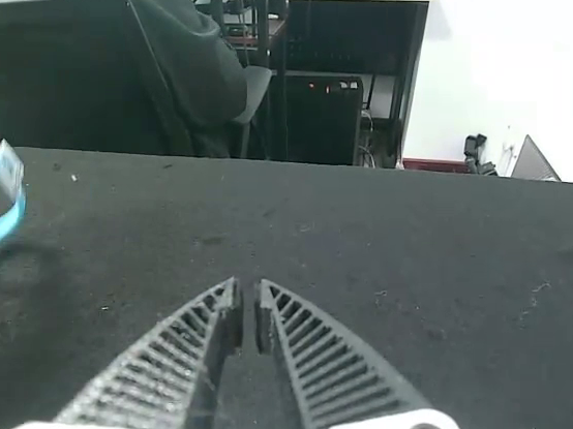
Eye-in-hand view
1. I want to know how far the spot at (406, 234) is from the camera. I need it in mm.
341mm or so.
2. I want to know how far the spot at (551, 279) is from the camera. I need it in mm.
302mm or so.
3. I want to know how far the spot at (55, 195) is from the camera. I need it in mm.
396mm or so.
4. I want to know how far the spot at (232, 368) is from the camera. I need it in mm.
260mm or so.
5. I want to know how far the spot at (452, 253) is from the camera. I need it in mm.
324mm or so.
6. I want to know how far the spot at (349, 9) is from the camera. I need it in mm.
1354mm or so.
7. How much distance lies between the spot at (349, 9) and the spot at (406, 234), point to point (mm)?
Roughly 1184mm in a straight line.
